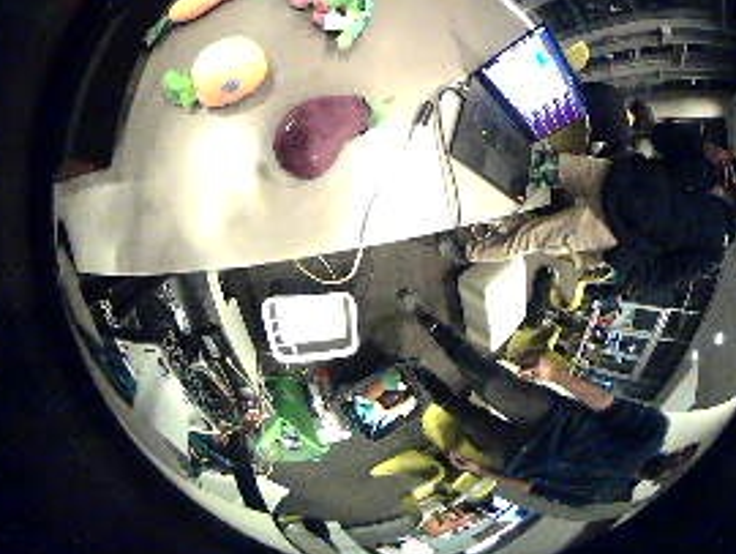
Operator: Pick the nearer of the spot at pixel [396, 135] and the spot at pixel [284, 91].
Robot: the spot at pixel [284, 91]
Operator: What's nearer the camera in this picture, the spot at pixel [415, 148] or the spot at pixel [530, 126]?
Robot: the spot at pixel [415, 148]
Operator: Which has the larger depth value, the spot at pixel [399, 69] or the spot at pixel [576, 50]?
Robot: the spot at pixel [576, 50]
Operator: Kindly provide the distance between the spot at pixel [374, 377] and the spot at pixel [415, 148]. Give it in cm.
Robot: roughly 89.6cm
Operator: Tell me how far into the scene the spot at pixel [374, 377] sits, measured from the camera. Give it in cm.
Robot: roughly 90.2cm
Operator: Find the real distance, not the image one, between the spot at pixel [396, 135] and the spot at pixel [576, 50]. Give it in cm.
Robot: roughly 226.9cm
